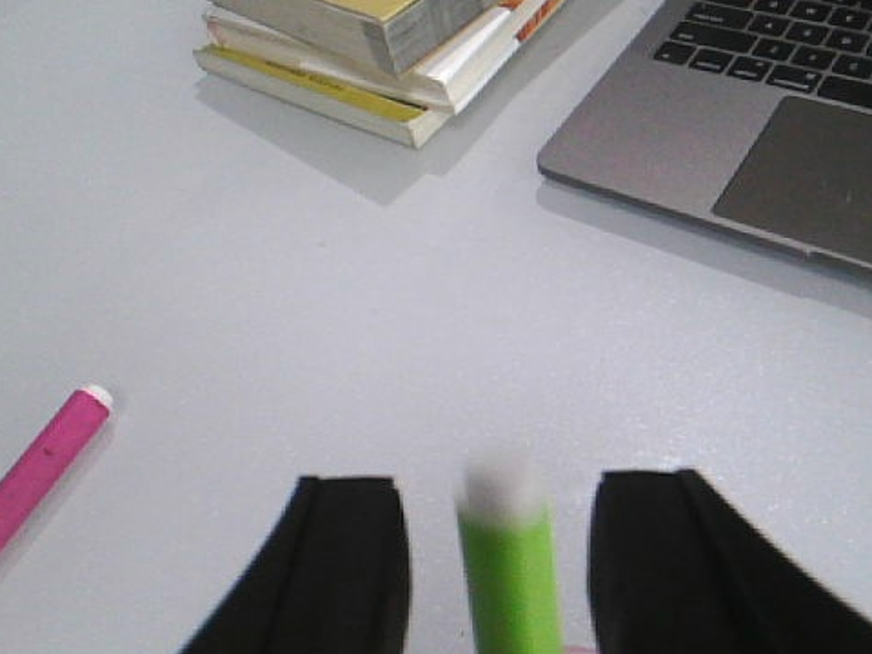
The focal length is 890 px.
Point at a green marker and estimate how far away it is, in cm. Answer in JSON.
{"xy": [502, 484], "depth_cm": 30.9}
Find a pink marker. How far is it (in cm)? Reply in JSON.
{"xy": [40, 465], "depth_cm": 32.4}
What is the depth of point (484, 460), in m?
0.32
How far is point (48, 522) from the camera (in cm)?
32.6
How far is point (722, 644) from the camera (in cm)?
8.5
